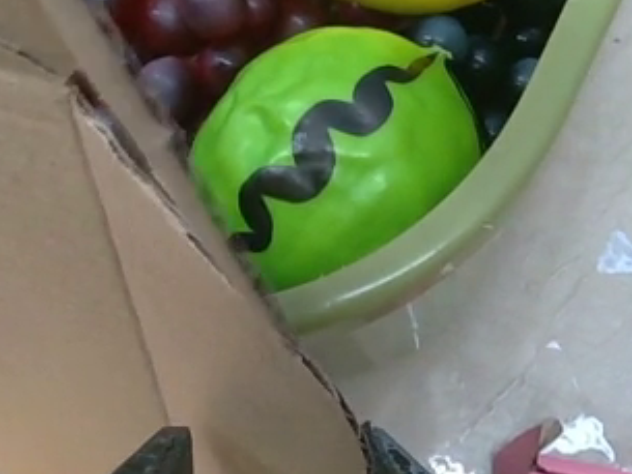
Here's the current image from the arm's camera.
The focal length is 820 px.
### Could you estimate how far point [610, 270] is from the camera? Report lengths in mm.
Roughly 307 mm

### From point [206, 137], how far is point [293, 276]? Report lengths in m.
Roughly 0.05 m

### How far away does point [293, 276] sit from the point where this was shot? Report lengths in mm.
Roughly 200 mm

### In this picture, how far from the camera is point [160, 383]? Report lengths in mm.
Roughly 149 mm

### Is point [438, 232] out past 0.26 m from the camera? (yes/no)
No

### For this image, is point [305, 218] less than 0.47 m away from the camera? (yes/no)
Yes

